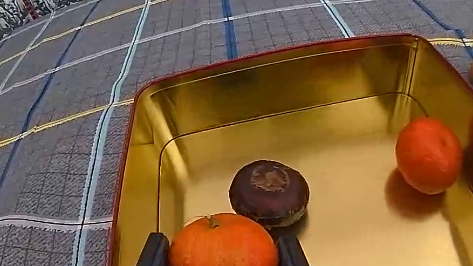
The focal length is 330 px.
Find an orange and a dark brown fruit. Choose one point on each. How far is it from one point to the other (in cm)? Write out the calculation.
Orange: at (427, 145), depth ≈ 14.0 cm
Dark brown fruit: at (268, 192), depth ≈ 15.4 cm
Gap in the image plane ≈ 8.2 cm
Depth gap = 15.4 − 14.0 = 1.4 cm
Straight-line distance = √(gap in the image plane² + depth gap²) = √(8.2² + 1.4²) = 8.3 cm
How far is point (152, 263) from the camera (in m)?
0.095
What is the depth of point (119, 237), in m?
0.128
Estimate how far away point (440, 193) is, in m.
0.154
